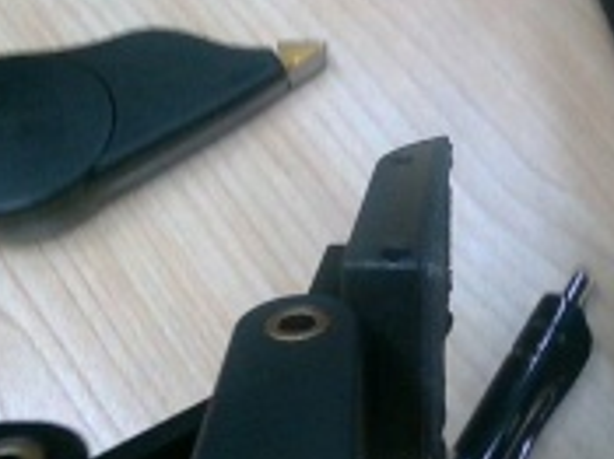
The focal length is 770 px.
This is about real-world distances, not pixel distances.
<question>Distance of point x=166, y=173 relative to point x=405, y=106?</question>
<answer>65 mm</answer>
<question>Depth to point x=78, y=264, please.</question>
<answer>194 mm</answer>
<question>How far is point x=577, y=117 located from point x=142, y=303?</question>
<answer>122 mm</answer>
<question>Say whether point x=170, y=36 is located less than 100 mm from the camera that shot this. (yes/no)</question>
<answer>No</answer>
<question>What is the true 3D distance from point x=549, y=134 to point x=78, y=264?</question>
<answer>123 mm</answer>
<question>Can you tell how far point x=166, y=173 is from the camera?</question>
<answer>204 mm</answer>
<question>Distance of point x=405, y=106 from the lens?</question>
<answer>209 mm</answer>
